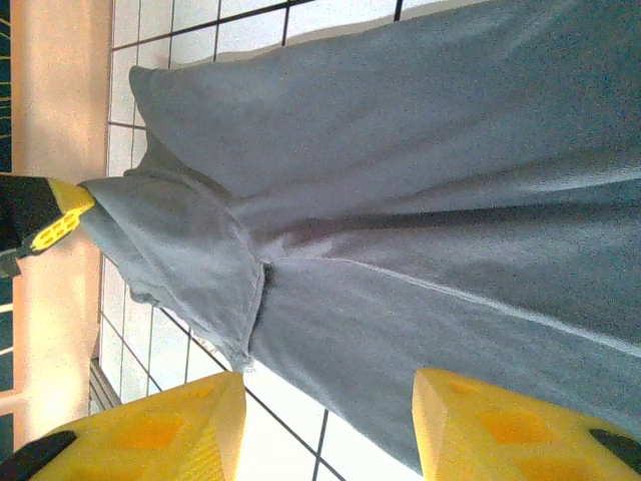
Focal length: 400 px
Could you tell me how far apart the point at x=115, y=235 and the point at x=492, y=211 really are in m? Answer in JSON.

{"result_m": 0.329}

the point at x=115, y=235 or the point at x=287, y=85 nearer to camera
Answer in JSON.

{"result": "point at x=287, y=85"}

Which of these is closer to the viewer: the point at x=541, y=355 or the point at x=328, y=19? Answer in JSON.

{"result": "point at x=541, y=355"}

